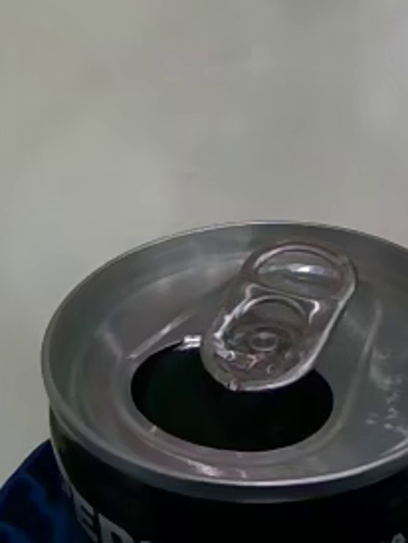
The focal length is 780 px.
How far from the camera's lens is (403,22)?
14.86 inches

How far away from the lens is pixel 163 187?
35.0 centimetres

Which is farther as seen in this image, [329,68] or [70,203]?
[329,68]

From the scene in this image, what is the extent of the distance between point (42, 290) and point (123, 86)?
0.101 metres

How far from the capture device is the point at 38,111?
0.355 m

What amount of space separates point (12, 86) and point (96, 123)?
0.138 ft

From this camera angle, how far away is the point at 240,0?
37.5cm

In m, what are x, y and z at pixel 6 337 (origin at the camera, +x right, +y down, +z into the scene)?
(-0.079, 0.026, 0.330)

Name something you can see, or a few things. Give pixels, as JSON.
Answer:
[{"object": "can", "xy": [262, 470]}]

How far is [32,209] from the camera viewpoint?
34.4cm

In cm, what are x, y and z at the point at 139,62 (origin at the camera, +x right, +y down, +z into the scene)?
(-3.0, -9.9, 36.4)

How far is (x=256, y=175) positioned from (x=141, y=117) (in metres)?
0.059

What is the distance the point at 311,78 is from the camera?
1.203 feet

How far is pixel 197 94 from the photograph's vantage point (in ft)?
1.185

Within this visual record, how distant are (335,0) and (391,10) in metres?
0.029

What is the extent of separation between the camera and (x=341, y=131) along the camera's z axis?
1.184 feet
